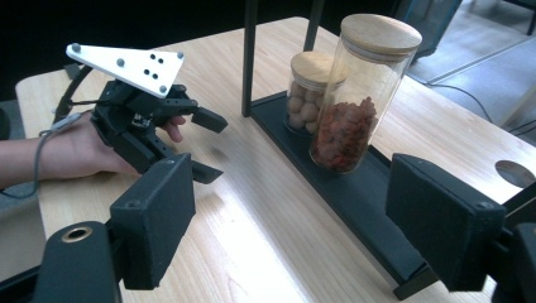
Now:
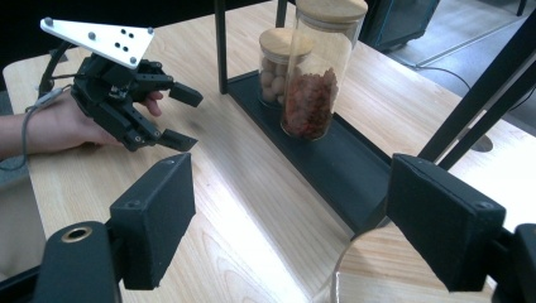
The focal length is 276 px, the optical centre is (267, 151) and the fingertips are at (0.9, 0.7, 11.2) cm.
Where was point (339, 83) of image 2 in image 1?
[379, 116]
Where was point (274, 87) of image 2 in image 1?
[303, 114]
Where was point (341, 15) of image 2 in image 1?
[393, 47]
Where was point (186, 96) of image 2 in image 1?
[210, 122]
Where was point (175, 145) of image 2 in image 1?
[199, 178]
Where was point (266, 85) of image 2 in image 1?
[294, 111]
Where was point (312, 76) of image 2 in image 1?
[349, 105]
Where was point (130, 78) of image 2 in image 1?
[155, 105]
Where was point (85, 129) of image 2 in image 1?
[103, 158]
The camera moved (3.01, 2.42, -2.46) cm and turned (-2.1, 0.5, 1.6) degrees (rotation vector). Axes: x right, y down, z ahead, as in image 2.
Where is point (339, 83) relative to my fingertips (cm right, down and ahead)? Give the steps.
In image 1: (379, 116)
Lens distortion: small
Without the rotation = (379, 116) rotated by (2.1, -0.5, -1.6) degrees = (376, 103)
Disparity in x = 376 - 339 = 37 px
Pixels from centre = 376 - 267 = 109 px
Depth = (focal length * move right - pixels from centre * move ahead) / disparity = (276 * 3.01 - 109 * (-2.46)) / 37 = (830.76 - (-268.14)) / 37 = 1098.9 / 37 = 29.7 cm
Right of the camera = (x - centre x) * depth / focal length = (339 - 267) * 29.7 / 276 = 7.7 cm
Down from the camera = (y - centre y) * depth / focal length = (83 - 151) * 29.7 / 276 = -7.3 cm
From the fingertips = (right, down, depth) - fingertips = (7.7, -7.3, 29.7) - (0.9, 0.7, 11.2) = (6.8, -8.0, 18.5) cm
Between the fingers? no
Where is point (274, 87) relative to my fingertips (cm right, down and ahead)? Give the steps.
In image 1: (303, 114)
Lens distortion: small
Without the rotation = (303, 114) rotated by (2.1, -0.5, -1.6) degrees = (300, 103)
Disparity in x = 300 - 274 = 26 px
Pixels from centre = 300 - 267 = 33 px
Depth = (focal length * move right - pixels from centre * move ahead) / disparity = (276 * 3.01 - 33 * (-2.46)) / 26 = (830.76 - (-81.18)) / 26 = 911.94 / 26 = 35.1 cm
Right of the camera = (x - centre x) * depth / focal length = (274 - 267) * 35.1 / 276 = 0.9 cm
Down from the camera = (y - centre y) * depth / focal length = (87 - 151) * 35.1 / 276 = -8.1 cm
From the fingertips = (right, down, depth) - fingertips = (0.9, -8.1, 35.1) - (0.9, 0.7, 11.2) = (0.0, -8.8, 23.9) cm
Between the fingers? no
